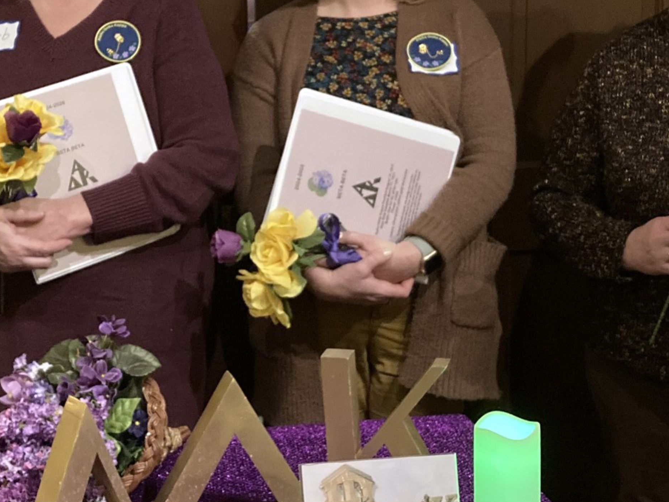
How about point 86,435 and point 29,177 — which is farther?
point 29,177

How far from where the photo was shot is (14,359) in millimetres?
2231

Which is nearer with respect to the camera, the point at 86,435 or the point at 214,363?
the point at 86,435

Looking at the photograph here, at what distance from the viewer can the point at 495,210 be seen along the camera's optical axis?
2.39m

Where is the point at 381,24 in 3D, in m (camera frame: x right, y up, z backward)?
(0.10, 0.48, -2.46)

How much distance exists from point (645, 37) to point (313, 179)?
714mm

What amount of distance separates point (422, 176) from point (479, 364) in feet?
1.46

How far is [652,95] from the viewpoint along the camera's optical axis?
2.24 m

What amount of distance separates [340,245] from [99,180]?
509 millimetres

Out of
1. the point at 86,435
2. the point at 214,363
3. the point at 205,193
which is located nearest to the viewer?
the point at 86,435

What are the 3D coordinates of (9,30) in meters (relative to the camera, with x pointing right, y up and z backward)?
(-0.66, 0.45, -2.27)

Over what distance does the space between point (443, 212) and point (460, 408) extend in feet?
1.93

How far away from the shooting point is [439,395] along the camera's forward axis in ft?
8.11

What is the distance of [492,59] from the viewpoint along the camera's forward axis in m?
2.46

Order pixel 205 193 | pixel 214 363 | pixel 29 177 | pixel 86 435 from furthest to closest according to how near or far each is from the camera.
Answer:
1. pixel 214 363
2. pixel 205 193
3. pixel 29 177
4. pixel 86 435

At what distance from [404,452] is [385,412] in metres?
0.75

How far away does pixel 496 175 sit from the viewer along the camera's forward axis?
2.37 metres

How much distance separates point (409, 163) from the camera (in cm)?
227

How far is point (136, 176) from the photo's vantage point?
84.8 inches

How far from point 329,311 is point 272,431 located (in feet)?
1.29

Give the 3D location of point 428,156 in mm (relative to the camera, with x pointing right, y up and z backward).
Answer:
(184, 186, -2275)

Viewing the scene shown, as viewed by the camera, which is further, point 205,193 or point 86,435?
point 205,193

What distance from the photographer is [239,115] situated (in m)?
2.47
